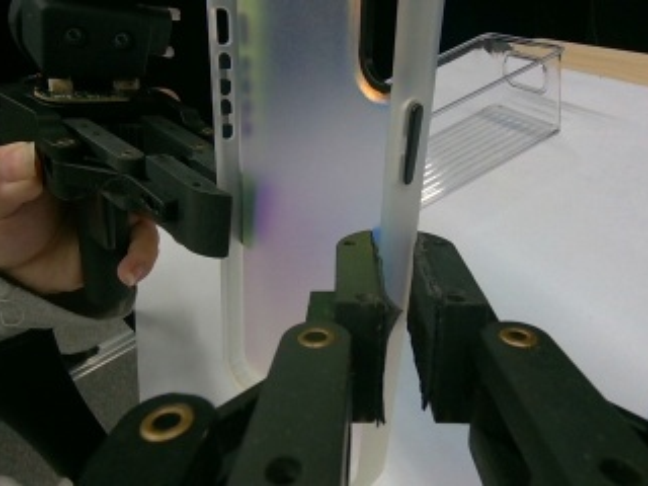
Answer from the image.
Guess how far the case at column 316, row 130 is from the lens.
0.129 m

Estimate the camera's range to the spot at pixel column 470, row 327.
0.075 m

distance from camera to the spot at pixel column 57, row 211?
0.233 m

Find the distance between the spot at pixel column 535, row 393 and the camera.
0.057 m

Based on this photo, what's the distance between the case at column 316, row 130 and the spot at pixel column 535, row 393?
0.094 m

